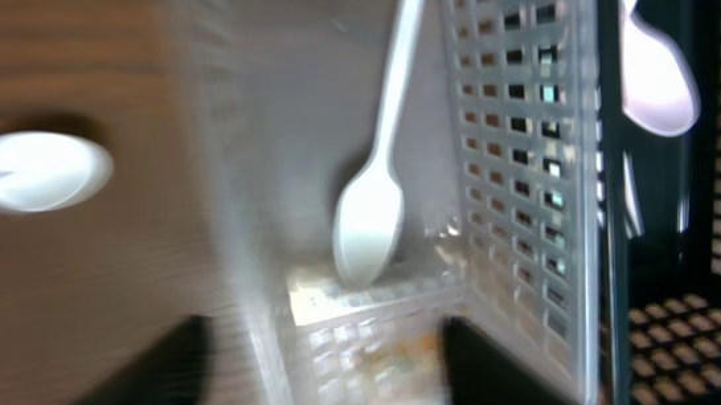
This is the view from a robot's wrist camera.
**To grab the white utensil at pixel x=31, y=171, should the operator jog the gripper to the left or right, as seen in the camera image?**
left

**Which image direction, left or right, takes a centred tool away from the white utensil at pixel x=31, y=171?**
right

